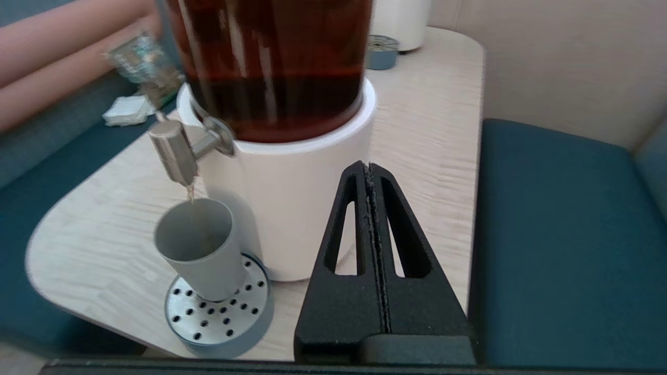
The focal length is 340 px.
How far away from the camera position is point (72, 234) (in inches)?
19.98

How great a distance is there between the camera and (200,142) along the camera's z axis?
29.5 cm

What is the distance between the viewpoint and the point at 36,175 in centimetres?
105.1

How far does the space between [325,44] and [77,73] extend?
122.3 centimetres

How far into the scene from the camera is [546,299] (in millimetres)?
769

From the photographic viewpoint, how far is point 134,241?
49.9 cm

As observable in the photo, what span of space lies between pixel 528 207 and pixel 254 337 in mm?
878

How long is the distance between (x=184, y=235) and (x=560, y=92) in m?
1.33

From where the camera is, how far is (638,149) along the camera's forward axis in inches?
46.64

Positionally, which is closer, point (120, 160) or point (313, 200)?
point (313, 200)

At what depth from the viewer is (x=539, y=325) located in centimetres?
72.9

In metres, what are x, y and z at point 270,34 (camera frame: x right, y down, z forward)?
(-0.045, -0.109, 0.236)

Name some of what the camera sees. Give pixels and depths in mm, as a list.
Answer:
- perforated drip tray (219,317): 381 mm
- brushed-steel dispenser tap (174,151): 265 mm
- large dispenser (292,172): 312 mm
- grey-green cup (198,247): 384 mm

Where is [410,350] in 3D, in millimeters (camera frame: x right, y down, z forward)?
(14, 30, 62)

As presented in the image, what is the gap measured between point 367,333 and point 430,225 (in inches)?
19.64

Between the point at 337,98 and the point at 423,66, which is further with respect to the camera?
the point at 423,66

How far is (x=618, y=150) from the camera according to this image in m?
1.14

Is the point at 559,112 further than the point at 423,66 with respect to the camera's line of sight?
Yes
